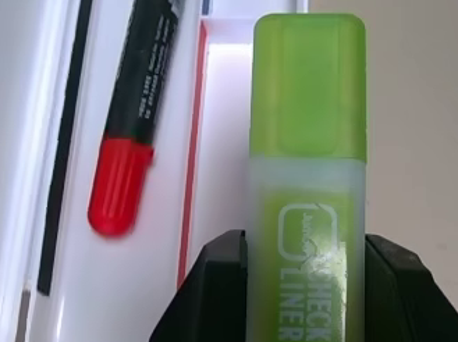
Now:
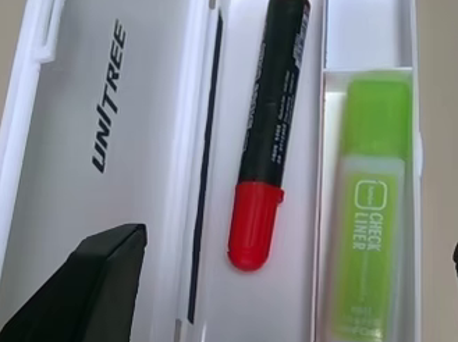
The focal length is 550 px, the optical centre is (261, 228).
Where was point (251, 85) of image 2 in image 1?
[124, 32]
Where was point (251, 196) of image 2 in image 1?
[114, 155]
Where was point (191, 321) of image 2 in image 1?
[45, 294]
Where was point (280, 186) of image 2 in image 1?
[150, 145]
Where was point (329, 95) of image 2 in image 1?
[211, 44]
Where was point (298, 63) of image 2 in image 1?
[176, 8]
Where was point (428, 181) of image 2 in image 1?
hidden
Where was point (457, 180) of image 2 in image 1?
hidden
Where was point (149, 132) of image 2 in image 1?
out of view
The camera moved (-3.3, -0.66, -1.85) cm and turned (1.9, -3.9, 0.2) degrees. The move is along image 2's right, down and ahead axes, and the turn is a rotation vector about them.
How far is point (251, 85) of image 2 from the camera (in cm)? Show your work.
In image 1: (124, 32)
Lens distortion: small
Corrected for the turn = (124, 32) rotated by (-1.9, 3.9, -0.2) degrees = (164, 55)
Parallax in x = 164 - 251 = -87 px
Pixels from centre = 164 - 261 = -97 px
Depth = (focal length * move right - pixels from centre * move ahead) / parallax = (550 * (-3.3) - (-97) * (-1.85)) / (-87) = (-1815 - 179.45) / (-87) = -1994.45 / (-87) = 22.9 cm
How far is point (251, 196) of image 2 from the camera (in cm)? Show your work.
In image 1: (114, 155)
Lens distortion: small
Corrected for the turn = (114, 155) rotated by (-1.9, 3.9, -0.2) degrees = (154, 175)
Parallax in x = 154 - 251 = -97 px
Pixels from centre = 154 - 261 = -107 px
Depth = (focal length * move right - pixels from centre * move ahead) / parallax = (550 * (-3.3) - (-107) * (-1.85)) / (-97) = (-1815 - 197.95) / (-97) = -2012.95 / (-97) = 20.8 cm
